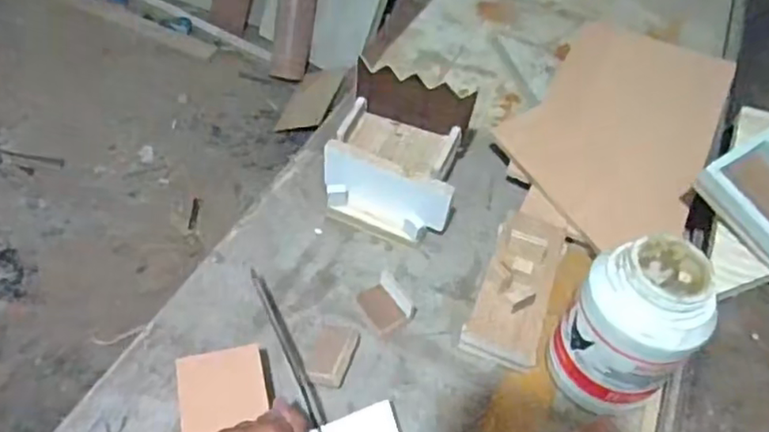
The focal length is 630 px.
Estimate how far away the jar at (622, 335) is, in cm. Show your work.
Edges: (701, 250), (561, 392)
True size ≈ 16.0 cm
Size in pixels = sqrt((701 - 561)^2 + (392 - 250)^2) = 199 px
Depth = focal length * true size / size in pixels = 630 * 16.0 / 199 = 50.7 cm
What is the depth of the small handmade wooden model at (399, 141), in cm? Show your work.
Edges: (417, 76), (372, 232)
True size ≈ 16.9 cm
Size in pixels = sqrt((417 - 372)^2 + (232 - 76)^2) = 162 px
Depth = focal length * true size / size in pixels = 630 * 16.9 / 162 = 65.7 cm
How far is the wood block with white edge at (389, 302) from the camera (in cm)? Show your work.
Edges: (381, 272), (412, 316)
True size ≈ 5.1 cm
Size in pixels = sqrt((412 - 381)^2 + (316 - 272)^2) = 54 px
Depth = focal length * true size / size in pixels = 630 * 5.1 / 54 = 59.5 cm
